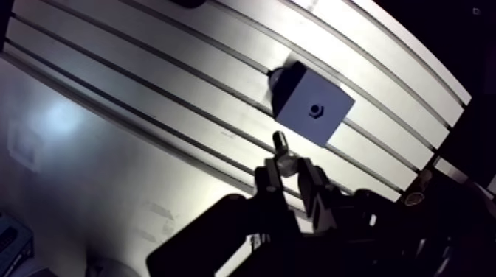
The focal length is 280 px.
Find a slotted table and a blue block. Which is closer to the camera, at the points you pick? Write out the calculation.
Slotted table: pixel (147, 80), depth ≈ 39.8 cm
Blue block: pixel (310, 103), depth ≈ 32.9 cm
Depths: 32.9 < 39.8
Closer: blue block
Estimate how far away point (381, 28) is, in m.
0.35
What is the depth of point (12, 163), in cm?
46.3
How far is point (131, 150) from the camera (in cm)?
43.3
